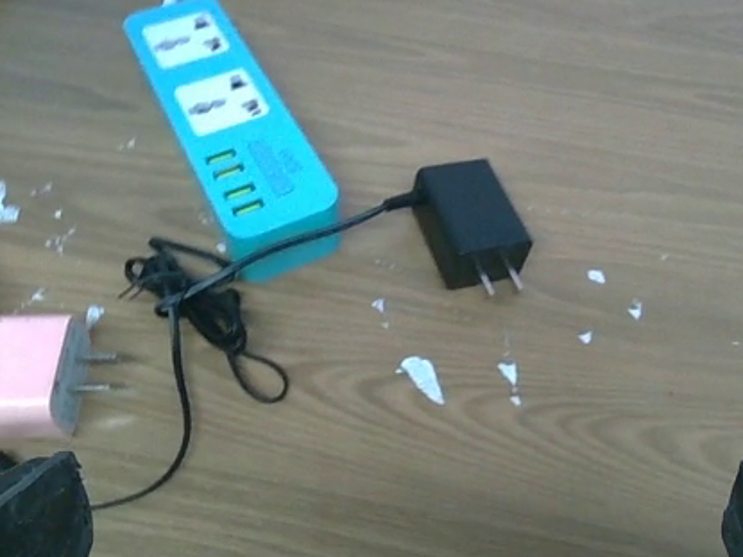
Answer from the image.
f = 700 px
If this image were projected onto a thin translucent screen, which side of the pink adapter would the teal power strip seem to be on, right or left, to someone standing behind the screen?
left
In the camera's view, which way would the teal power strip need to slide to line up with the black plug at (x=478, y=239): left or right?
right
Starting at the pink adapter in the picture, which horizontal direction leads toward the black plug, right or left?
right
